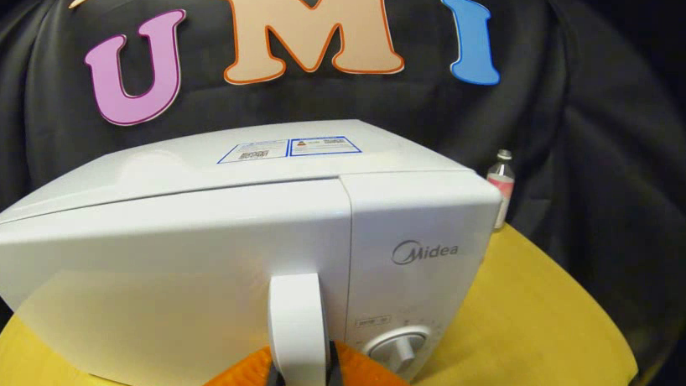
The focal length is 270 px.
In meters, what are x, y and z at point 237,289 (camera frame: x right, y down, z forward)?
(-0.044, 0.046, 0.100)

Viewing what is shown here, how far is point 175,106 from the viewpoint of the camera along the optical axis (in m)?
0.443

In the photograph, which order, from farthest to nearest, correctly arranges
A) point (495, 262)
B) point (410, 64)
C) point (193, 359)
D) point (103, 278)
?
point (410, 64) → point (495, 262) → point (193, 359) → point (103, 278)

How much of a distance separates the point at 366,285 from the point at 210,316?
0.077 metres

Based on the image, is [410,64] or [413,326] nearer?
[413,326]

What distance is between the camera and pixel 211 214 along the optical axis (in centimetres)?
8.8

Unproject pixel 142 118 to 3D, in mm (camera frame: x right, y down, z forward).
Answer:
(-416, -204, 440)

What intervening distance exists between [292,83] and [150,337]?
0.489 metres

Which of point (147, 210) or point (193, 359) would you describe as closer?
point (147, 210)

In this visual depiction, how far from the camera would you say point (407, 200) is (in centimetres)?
10.0

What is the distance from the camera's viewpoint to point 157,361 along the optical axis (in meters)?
0.117

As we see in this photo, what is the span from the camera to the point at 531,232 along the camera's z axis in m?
0.707

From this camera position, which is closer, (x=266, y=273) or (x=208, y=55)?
(x=266, y=273)

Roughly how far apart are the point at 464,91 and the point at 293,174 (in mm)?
547

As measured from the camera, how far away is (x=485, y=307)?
0.313 m

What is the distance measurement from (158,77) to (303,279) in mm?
571

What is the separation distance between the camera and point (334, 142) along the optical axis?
18.5 cm

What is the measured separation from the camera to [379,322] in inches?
4.94

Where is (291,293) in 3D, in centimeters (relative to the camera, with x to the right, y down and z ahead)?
(-1.9, 4.3, 9.3)

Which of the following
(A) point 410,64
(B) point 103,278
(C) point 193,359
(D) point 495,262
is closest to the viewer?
(B) point 103,278

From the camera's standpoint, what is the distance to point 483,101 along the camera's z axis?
52.1cm

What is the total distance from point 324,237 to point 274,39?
1.611 ft

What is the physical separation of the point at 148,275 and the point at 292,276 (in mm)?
66
